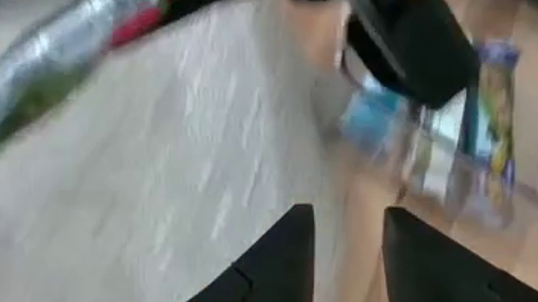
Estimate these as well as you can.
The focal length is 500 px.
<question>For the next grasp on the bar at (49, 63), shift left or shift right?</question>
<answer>Left.</answer>
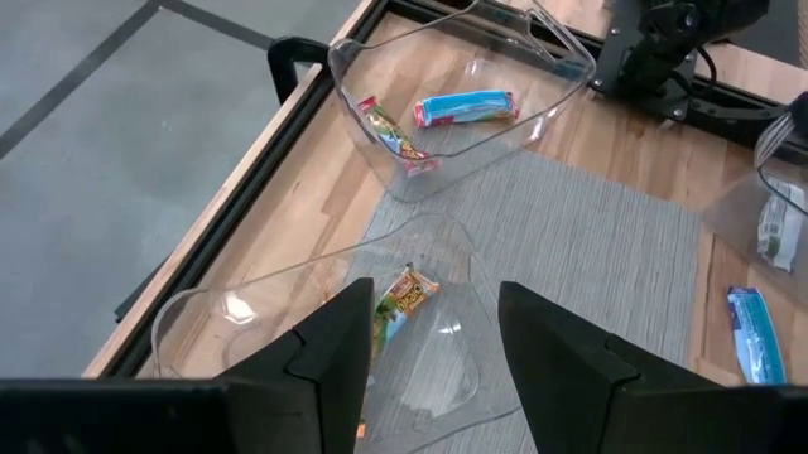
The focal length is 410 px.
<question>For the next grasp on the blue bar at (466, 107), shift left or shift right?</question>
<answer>Right.</answer>
